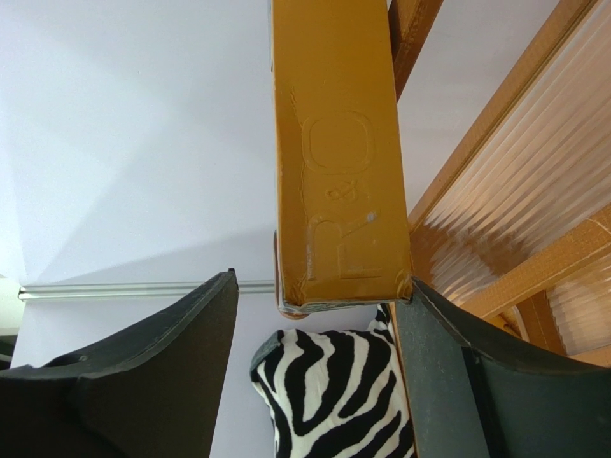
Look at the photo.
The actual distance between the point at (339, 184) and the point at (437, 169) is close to 58 cm.
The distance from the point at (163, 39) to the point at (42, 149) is 28 cm.
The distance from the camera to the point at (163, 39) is 42 cm.
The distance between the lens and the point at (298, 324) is 113 cm.
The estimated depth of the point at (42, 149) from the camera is 57 cm.
